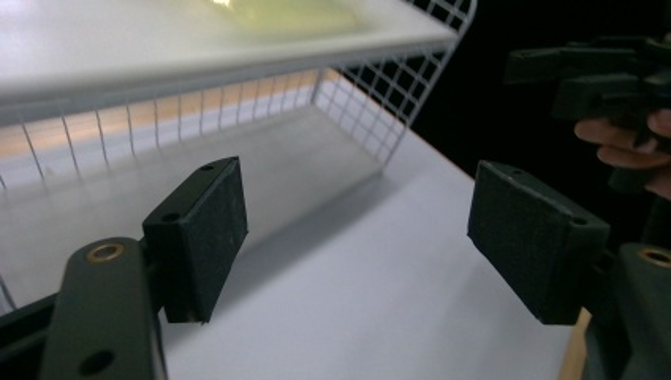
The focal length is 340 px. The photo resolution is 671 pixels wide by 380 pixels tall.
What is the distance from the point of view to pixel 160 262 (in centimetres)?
7.3

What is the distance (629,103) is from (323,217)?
285 mm

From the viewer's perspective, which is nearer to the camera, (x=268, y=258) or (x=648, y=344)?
(x=648, y=344)

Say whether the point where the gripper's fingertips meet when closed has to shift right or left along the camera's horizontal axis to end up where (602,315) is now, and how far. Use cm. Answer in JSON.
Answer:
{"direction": "right", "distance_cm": 4.8}

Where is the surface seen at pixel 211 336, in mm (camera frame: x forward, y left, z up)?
(273, 99, -117)

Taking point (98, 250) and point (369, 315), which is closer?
point (98, 250)

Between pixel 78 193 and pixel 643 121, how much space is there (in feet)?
1.486

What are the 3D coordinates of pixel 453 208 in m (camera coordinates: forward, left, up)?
(0.499, -0.171, -0.026)

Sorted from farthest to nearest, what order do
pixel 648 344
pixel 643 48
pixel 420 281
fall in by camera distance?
1. pixel 420 281
2. pixel 643 48
3. pixel 648 344

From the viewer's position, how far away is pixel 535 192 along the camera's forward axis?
81 mm

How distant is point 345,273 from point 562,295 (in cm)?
29.3

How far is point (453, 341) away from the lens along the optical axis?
34.6 centimetres

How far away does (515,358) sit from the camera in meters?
0.357

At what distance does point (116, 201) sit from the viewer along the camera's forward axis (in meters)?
0.314

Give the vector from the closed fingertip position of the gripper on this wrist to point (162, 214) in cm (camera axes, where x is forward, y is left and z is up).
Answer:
(-3.5, 4.2, -1.0)

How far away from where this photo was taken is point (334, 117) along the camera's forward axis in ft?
1.775

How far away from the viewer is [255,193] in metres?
0.375

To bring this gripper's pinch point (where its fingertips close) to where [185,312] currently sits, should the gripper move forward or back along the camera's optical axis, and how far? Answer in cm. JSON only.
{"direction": "back", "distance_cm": 3.1}

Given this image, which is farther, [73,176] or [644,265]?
[73,176]

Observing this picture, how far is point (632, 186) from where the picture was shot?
0.272 metres

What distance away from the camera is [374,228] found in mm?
415

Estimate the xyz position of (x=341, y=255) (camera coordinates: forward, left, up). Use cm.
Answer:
(37.1, -0.6, -7.1)

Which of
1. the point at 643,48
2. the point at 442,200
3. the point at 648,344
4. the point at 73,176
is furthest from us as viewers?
the point at 442,200

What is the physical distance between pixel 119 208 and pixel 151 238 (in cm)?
28.9

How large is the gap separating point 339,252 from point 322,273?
0.035 meters

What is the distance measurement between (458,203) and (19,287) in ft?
1.609

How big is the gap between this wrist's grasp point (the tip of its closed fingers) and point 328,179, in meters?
0.323
